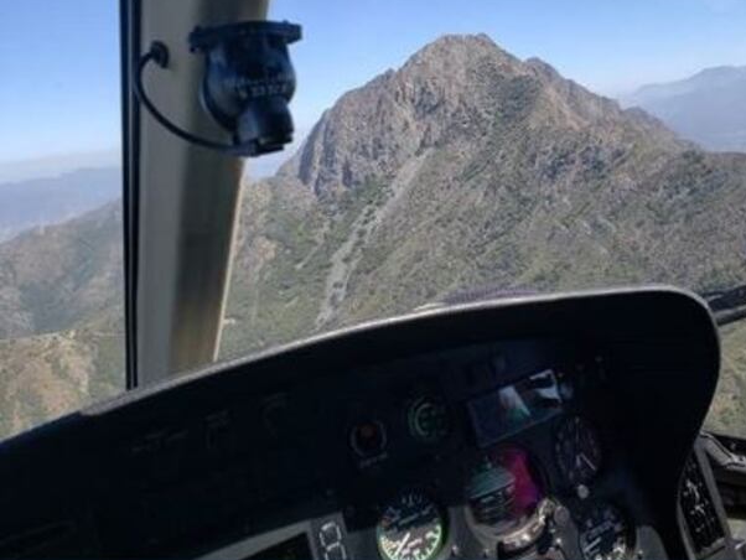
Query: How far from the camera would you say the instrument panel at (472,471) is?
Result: It's 183.8 centimeters away.
